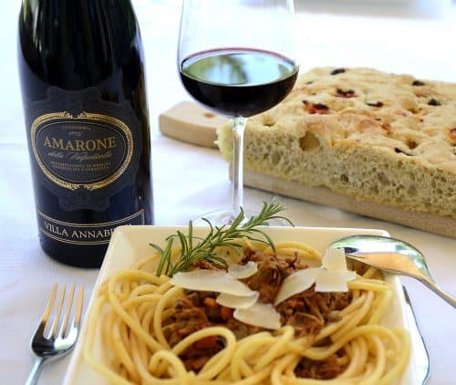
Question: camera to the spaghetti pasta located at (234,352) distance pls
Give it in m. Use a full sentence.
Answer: Along the camera's viewing axis, the spaghetti pasta located at (234,352) is 0.622 meters out.

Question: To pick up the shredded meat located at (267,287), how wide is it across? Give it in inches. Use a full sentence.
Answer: The width across the shredded meat located at (267,287) works out to 4.6 inches.

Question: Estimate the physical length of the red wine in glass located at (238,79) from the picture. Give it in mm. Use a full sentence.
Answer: Taking its longest dimension, the red wine in glass located at (238,79) measures about 87 millimeters.

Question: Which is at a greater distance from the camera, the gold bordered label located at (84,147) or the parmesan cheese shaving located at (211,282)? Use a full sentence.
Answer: Of the gold bordered label located at (84,147) and the parmesan cheese shaving located at (211,282), the one with the larger depth is the gold bordered label.

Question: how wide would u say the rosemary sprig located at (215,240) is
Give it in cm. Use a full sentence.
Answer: For the rosemary sprig located at (215,240), the width is 3.4 centimeters.

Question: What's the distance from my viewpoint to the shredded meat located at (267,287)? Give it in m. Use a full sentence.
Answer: In camera coordinates, the shredded meat located at (267,287) has a depth of 0.661 meters.

